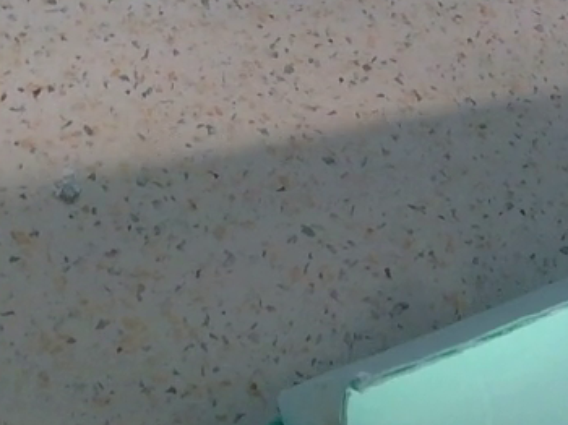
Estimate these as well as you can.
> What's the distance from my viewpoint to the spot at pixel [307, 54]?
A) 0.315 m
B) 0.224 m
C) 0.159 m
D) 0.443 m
B
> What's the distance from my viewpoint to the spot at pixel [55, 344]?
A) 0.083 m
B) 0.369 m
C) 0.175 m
C
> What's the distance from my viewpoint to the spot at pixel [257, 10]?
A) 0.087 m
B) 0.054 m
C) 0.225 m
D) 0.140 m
C
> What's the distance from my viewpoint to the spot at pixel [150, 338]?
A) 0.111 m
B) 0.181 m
B
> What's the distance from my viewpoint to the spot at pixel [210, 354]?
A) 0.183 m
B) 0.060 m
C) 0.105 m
A
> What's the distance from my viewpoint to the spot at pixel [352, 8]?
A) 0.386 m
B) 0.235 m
B
